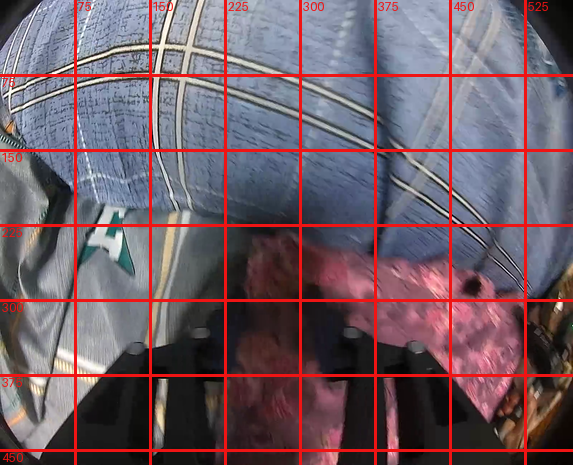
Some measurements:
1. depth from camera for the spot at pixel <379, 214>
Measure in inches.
5.1 in
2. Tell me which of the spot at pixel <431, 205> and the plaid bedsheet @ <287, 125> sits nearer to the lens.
the plaid bedsheet @ <287, 125>
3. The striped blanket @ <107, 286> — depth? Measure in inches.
4.9 in
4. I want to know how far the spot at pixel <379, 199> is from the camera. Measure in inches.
4.7 in
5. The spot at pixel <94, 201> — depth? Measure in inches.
5.3 in
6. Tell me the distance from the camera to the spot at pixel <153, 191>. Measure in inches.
5.2 in
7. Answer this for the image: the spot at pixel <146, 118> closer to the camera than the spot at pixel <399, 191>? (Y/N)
Y
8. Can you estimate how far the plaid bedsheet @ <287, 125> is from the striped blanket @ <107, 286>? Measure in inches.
6.3 in
